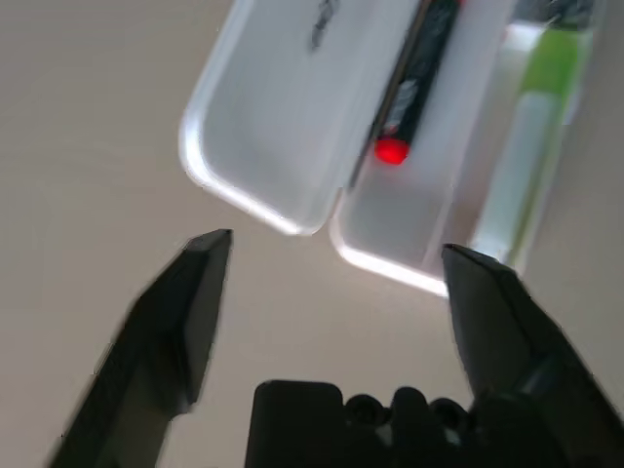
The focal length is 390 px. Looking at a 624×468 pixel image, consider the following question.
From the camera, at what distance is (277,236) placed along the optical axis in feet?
0.687

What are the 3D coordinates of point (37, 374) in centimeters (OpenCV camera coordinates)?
(-16.2, 8.3, 22.7)

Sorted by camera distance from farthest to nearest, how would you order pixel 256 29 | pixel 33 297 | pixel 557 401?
1. pixel 33 297
2. pixel 256 29
3. pixel 557 401

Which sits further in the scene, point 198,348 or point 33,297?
point 33,297

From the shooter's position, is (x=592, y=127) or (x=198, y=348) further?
(x=592, y=127)

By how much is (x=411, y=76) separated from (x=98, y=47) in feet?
0.767

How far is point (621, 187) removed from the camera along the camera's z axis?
17.3 cm

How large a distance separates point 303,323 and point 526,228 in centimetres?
11.1

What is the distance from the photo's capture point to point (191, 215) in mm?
227

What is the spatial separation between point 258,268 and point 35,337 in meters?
0.149

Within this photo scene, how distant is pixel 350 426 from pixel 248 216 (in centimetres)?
16.7

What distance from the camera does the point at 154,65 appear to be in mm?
264

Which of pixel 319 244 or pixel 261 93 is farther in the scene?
pixel 319 244

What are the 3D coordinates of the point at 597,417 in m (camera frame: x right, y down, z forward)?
(0.050, 0.032, 0.066)

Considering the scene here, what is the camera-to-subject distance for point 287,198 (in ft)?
0.536

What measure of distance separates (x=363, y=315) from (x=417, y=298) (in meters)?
0.027

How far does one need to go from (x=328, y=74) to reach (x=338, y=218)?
68 mm

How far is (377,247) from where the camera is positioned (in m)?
0.188

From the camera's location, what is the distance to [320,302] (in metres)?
0.195

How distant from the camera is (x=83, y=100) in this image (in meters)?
0.273

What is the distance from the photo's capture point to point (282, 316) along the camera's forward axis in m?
0.199

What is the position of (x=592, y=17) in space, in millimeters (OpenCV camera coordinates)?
(135, -105, 184)

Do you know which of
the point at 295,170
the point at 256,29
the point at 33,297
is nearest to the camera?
the point at 256,29
